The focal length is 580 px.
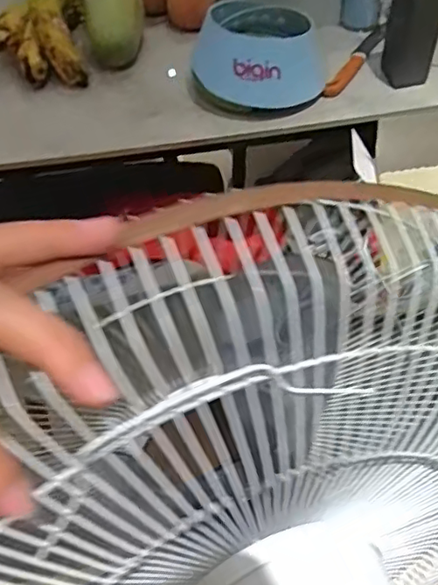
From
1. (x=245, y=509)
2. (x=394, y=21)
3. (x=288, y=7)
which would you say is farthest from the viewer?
(x=288, y=7)

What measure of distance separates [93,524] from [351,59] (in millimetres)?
744

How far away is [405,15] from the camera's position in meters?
0.715

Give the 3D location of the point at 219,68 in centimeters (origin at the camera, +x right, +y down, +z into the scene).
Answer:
(0.2, -27.1, 72.7)

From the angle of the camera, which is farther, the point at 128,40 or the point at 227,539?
the point at 128,40

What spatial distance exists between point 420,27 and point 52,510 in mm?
725

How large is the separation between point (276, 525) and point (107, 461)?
0.344 feet

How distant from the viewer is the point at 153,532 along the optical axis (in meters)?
0.223

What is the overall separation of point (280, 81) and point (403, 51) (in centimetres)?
17.0

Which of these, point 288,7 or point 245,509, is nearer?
point 245,509

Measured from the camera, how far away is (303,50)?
70.8 centimetres

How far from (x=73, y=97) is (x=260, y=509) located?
0.697 meters

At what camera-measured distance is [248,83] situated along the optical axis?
0.727 meters

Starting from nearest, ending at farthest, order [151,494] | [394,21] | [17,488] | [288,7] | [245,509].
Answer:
[17,488] < [151,494] < [245,509] < [394,21] < [288,7]

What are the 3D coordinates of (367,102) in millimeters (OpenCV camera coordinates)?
(198, -252, 772)

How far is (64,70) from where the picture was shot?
78.0cm

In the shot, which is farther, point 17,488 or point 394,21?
point 394,21

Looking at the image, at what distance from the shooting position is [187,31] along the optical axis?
86.0cm

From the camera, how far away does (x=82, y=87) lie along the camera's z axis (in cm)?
80.2

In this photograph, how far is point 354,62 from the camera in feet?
2.598

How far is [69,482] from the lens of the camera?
0.639ft

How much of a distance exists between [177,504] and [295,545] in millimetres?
81

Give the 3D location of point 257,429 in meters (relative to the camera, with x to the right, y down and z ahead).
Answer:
(0.015, 0.052, 0.218)
